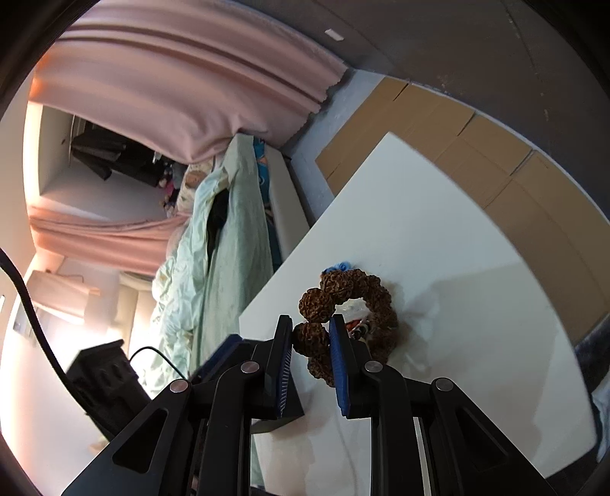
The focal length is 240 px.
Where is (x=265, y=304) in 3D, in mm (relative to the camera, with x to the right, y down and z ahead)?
(-72, 71, 392)

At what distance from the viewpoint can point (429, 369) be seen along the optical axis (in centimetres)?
14.9

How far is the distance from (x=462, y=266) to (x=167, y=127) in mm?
1684

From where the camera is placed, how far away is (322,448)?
0.673ft

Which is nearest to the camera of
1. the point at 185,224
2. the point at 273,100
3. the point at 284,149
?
the point at 273,100

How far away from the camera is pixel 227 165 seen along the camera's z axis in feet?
3.838

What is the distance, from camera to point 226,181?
877 millimetres

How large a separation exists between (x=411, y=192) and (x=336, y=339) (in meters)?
0.169

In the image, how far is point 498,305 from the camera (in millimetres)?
117

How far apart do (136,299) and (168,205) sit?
3.508 feet

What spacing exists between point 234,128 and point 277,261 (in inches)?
45.11

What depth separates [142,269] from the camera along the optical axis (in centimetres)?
200.9

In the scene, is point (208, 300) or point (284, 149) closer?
point (208, 300)

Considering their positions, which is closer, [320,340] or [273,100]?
[320,340]

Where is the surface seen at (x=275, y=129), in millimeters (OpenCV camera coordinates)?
(-223, -908, 1406)

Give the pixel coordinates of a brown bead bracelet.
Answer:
(342, 298)

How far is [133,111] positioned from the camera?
0.956 m

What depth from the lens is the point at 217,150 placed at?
136.8 cm
